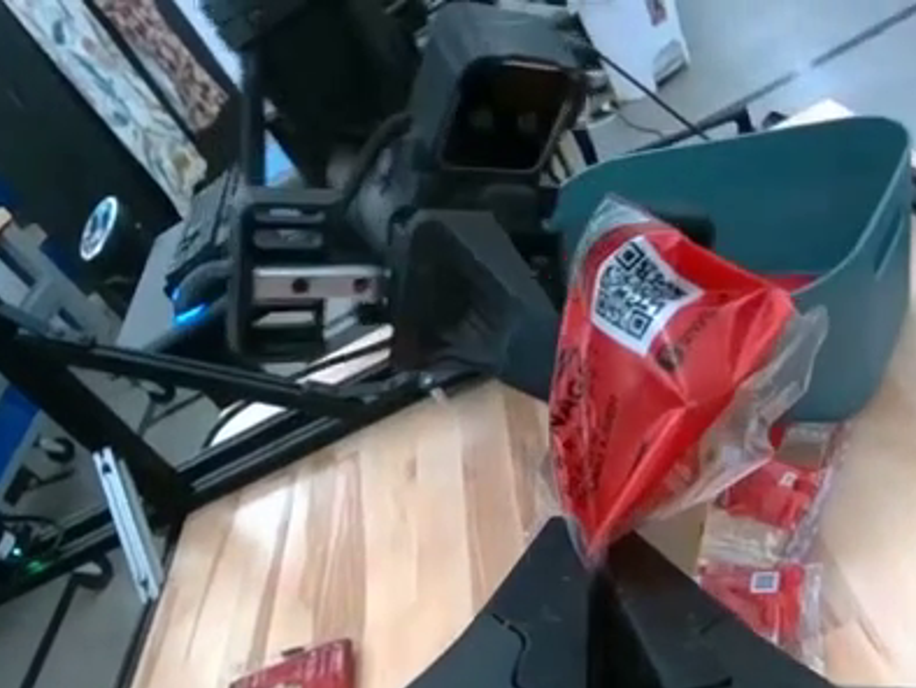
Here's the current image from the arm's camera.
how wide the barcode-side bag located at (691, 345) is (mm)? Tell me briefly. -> 30 mm or so.
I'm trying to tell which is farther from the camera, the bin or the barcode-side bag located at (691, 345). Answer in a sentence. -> The bin is more distant.
